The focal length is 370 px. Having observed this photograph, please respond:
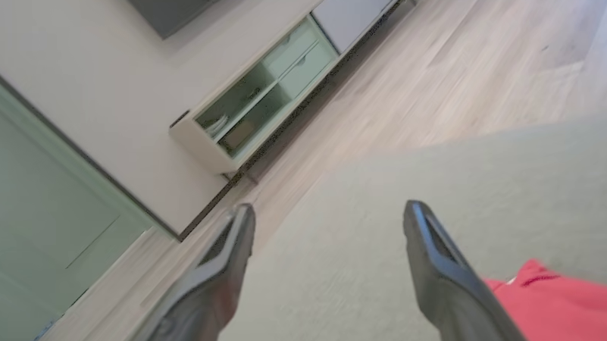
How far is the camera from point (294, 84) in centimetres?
218.2

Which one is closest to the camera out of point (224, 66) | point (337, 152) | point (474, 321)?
point (474, 321)

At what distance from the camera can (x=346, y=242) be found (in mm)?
389

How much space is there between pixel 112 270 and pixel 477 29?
105.12 inches

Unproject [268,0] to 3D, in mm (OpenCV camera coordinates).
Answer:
(-225, -1108, 2482)

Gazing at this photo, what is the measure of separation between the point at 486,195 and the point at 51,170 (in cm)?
274.8

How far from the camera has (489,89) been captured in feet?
3.90

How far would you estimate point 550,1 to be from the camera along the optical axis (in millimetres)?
1370

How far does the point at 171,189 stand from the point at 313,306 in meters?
1.93

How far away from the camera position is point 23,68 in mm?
1812

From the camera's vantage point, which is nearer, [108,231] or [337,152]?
[337,152]

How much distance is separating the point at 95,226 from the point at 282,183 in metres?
1.52

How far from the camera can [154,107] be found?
2.10m

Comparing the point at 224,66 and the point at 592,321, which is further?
the point at 224,66

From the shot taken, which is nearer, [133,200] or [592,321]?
[592,321]

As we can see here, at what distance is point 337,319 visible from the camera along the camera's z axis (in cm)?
31.2

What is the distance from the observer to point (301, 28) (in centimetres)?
223.0

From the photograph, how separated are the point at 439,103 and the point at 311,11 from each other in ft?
4.02

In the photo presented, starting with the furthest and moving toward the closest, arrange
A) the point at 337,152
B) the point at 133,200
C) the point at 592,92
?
the point at 133,200 → the point at 337,152 → the point at 592,92

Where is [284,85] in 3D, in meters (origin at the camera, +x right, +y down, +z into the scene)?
(-0.106, -0.483, 2.149)

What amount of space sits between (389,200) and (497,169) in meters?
0.11

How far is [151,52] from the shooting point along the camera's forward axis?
2.10m

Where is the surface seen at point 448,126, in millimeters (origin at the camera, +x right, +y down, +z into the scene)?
(468, -140, 1183)
